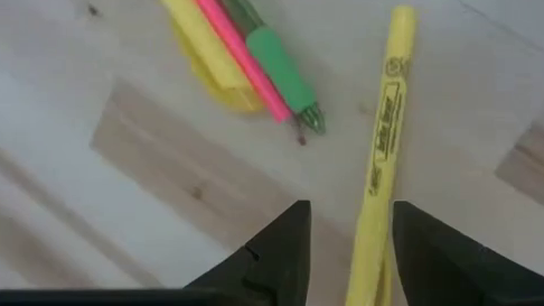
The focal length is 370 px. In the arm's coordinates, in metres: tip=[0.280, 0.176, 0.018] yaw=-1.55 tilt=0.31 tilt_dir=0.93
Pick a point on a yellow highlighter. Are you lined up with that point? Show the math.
Yellow highlighter: pixel (390, 117)
Spot straight below the gripper: (363, 188)
Error right in the picture ≈ 0.010 m
Error up in the picture ≈ 0.027 m
Picture right, in the arm's axes = (cos(yaw), sin(yaw)) = (cos(-1.55), sin(-1.55)) = (0.021, -1.000)
Picture up, in the arm's axes = (-sin(yaw), cos(yaw)) = (1.000, 0.021)
Move = error right × picture right + error up × picture up = 0.010 × (0.021, -1.000) + 0.027 × (1.000, 0.021) = (0.027, -0.009) m
Target = tip + move = (0.280, 0.176) + (0.027, -0.009) = (0.307, 0.167) m
Length of the move = √(0.027² + (-0.009)²) = 0.028 m
Lined up (within 0.02 m)? 0.028 ≥ 0.02, so no
